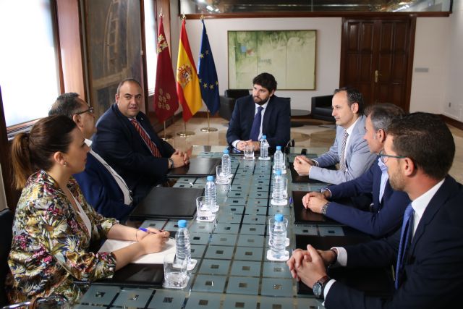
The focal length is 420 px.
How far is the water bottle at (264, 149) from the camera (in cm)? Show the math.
Edges: (265, 135), (264, 160)
Real span ≈ 19.2 cm
Span in pixels = √((265 − 264)² + (160 − 135)²) = 25 px
Depth = focal length × real span ÷ span in pixels = 420 × 19.2 ÷ 25 = 322.6 cm
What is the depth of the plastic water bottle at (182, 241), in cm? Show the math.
Edges: (184, 219), (183, 263)
Real span ≈ 16.9 cm
Span in pixels = √((184 − 183)² + (263 − 219)²) = 44 px
Depth = focal length × real span ÷ span in pixels = 420 × 16.9 ÷ 44 = 161.3 cm
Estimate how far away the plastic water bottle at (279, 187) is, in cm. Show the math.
Edges: (279, 169), (279, 205)
Real span ≈ 19.7 cm
Span in pixels = 205 − 169 = 36 px
Depth = focal length × real span ÷ span in pixels = 420 × 19.7 ÷ 36 = 229.8 cm
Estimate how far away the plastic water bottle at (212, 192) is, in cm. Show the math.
Edges: (208, 175), (213, 212)
Real span ≈ 19.0 cm
Span in pixels = √((213 − 208)² + (212 − 175)²) = 37 px
Depth = focal length × real span ÷ span in pixels = 420 × 19.0 ÷ 37 = 215.7 cm
